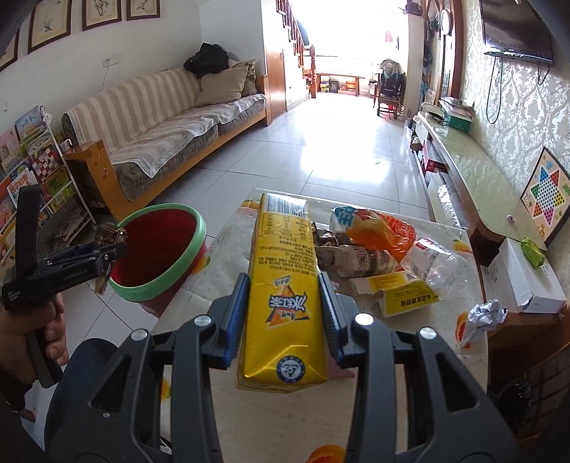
**Question:** nearer the camera? the surface at column 339, row 77 or the surface at column 425, row 206
**Answer:** The surface at column 425, row 206

**Question:** Which of the two, the surface at column 157, row 71 or the surface at column 138, row 173, is further from the camera?
**Answer:** The surface at column 157, row 71

**Question:** What distance separates the surface at column 425, row 206 from the surface at column 454, row 125?
**Answer:** 77 cm

**Question:** Estimate, in the real 3D scene, the distance from the surface at column 427, row 216 to the surface at column 138, row 173.
**Answer:** 158 cm

**Question:** How distant is the surface at column 368, row 340 from the surface at column 339, row 77?
**Answer:** 506 cm

**Question:** Is the surface at column 427, row 216 more than 58 cm from where the picture was taken?
**Answer:** Yes

**Question:** Is the surface at column 368, row 340 at a shallower depth than the surface at column 454, row 125?
**Answer:** Yes

